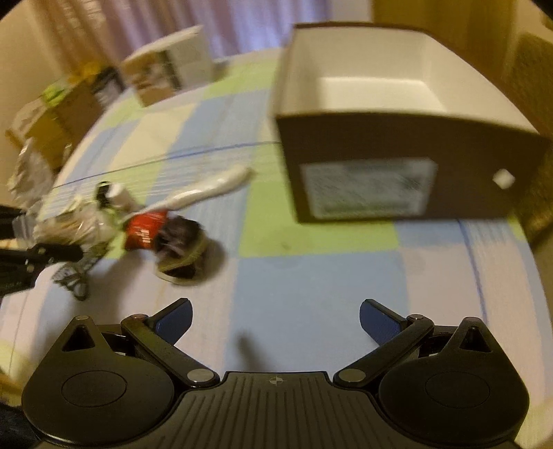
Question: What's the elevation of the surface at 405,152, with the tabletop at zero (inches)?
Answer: Roughly 3.4 in.

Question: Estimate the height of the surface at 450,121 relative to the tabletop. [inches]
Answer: Roughly 4.5 in.

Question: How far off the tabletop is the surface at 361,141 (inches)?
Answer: Roughly 3.7 in.

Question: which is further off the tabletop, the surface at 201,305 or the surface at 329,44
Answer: The surface at 329,44.

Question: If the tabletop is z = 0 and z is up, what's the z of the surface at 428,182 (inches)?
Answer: Roughly 2.2 in.

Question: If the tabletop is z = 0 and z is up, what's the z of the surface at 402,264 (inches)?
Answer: Roughly 0.0 in.

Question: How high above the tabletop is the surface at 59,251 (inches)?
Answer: Roughly 3.4 in.

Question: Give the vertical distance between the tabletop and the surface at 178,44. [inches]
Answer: Roughly 4.8 in.

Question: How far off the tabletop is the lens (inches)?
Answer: Roughly 7.9 in.

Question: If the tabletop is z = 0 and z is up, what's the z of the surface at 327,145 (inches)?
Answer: Roughly 3.6 in.

